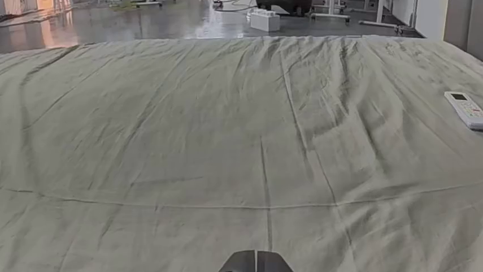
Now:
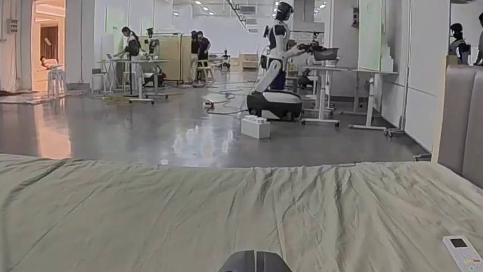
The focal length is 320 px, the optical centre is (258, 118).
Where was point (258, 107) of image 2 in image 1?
[267, 2]
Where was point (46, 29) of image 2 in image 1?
out of view
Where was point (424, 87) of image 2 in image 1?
out of view
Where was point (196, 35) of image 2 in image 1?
out of view
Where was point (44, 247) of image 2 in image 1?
[61, 105]
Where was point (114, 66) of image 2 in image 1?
out of view
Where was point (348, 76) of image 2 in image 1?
out of view
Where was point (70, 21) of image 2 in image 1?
out of view
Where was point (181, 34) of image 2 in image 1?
out of view
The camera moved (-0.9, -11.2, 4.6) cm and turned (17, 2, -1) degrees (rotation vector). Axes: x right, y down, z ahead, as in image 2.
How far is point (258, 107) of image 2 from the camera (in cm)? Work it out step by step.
In image 1: (267, 2)
Lens distortion: small
Without the rotation = (267, 2) rotated by (-17, -2, 1) degrees = (257, 102)
Disparity in y = 102 − 107 = -5 px, too small to triangulate
Depth ≈ 406.3 cm
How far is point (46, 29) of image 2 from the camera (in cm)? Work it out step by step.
In image 1: out of view, so can't triangulate
Depth ≈ 652.4 cm
